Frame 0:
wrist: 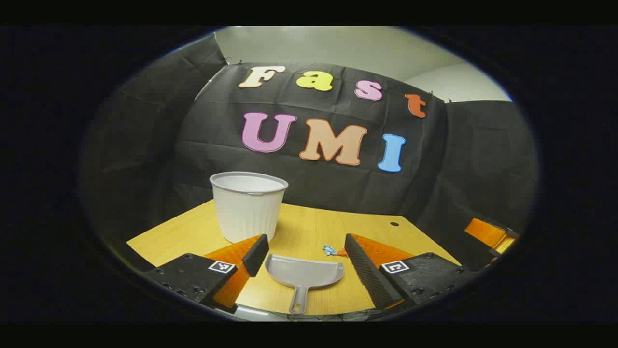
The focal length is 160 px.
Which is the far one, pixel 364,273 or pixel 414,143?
pixel 414,143
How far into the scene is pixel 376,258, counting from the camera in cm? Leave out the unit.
8
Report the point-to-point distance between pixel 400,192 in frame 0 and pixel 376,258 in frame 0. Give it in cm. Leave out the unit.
80
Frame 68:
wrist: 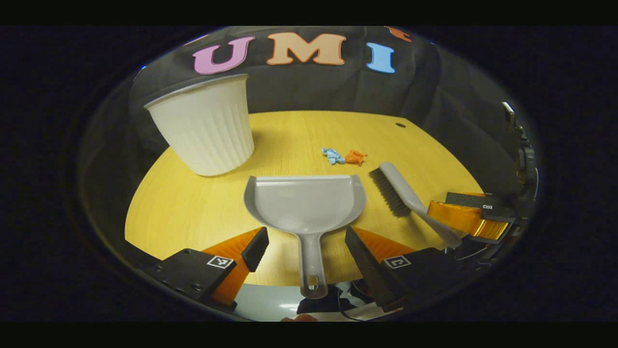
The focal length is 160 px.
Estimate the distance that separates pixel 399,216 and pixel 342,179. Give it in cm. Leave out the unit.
13
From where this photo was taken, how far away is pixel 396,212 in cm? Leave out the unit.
22
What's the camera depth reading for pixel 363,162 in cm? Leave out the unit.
33
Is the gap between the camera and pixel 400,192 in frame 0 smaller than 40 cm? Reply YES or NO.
NO.
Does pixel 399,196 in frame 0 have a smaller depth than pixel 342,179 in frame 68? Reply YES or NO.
NO.
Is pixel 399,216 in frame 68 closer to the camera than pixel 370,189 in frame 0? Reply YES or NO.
YES.
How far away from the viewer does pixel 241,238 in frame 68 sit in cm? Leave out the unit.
11
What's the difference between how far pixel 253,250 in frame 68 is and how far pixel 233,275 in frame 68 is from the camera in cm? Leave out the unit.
4
